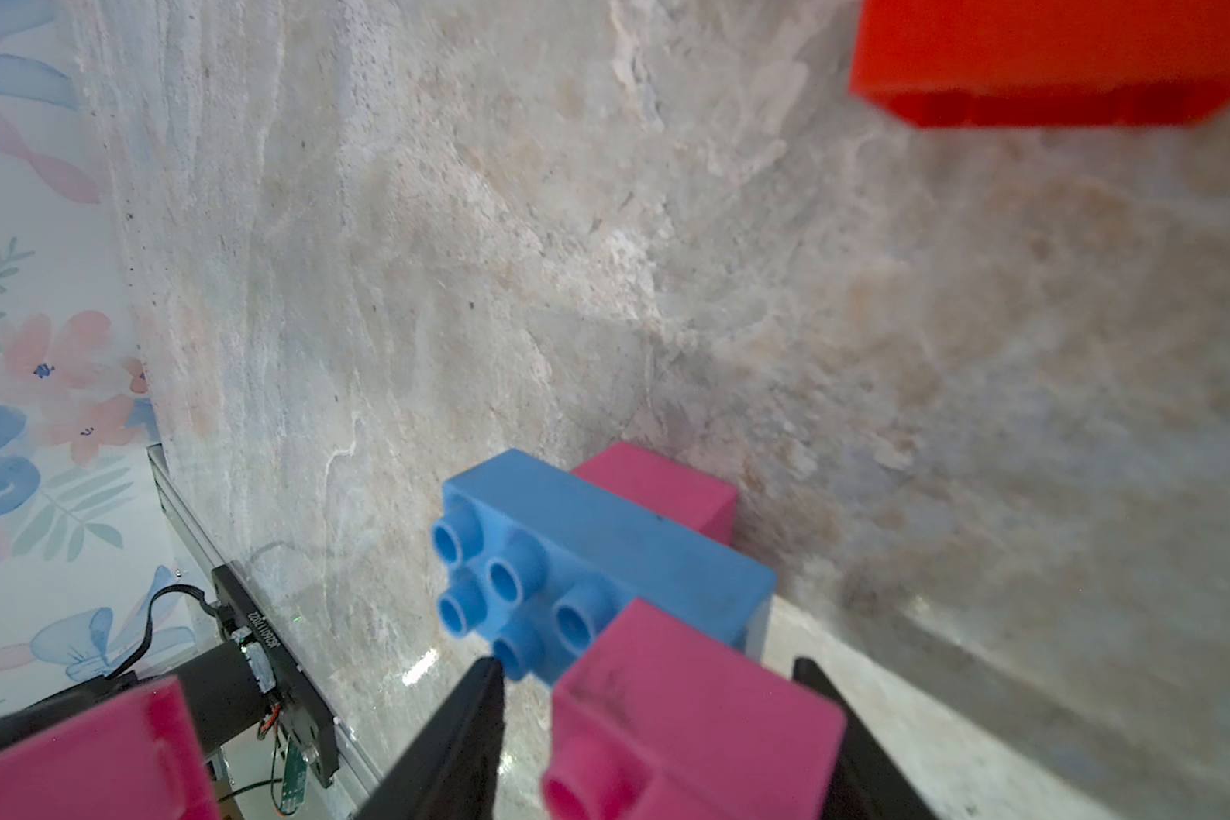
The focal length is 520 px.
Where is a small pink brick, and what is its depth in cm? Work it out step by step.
Position in the image: (694, 748)
Edges: (552, 726), (844, 726)
Apparent size = 844 - 552 = 292 px
Physical size ~ 3.6 cm
Distance from the camera = focal length * physical size / apparent size = 520 * 3.6 / 292 = 6.4 cm
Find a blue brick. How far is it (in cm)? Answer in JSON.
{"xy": [549, 551], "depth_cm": 9.0}
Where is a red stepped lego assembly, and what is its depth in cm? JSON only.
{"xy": [1025, 25], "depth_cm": 4.4}
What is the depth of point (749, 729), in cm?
6.2
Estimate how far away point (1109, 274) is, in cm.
6.8
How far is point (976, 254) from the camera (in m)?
0.076
